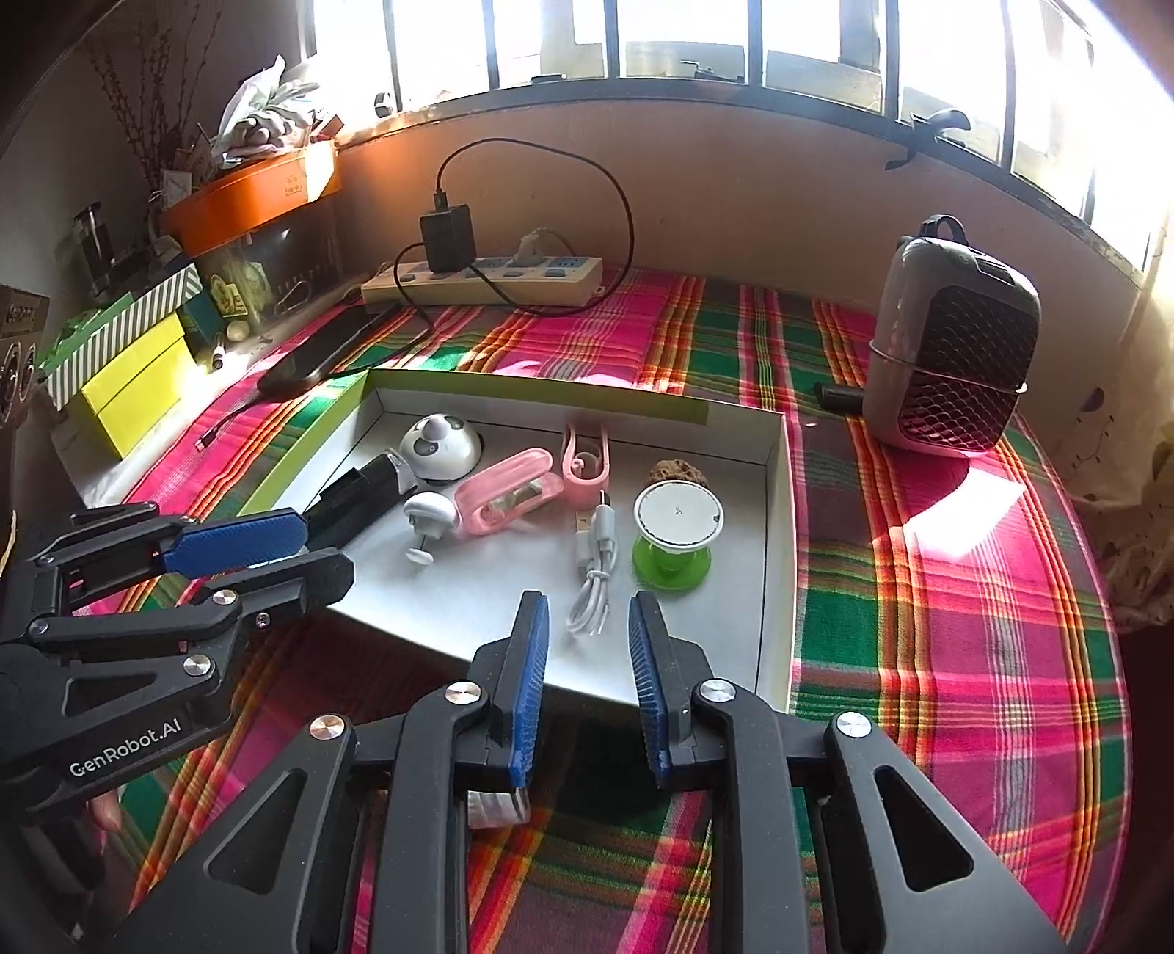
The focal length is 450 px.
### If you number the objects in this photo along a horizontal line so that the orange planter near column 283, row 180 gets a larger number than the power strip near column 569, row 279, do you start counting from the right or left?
Right

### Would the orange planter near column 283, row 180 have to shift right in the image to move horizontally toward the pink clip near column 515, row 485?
Yes

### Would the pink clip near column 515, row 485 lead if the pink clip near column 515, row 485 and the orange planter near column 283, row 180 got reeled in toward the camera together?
Yes

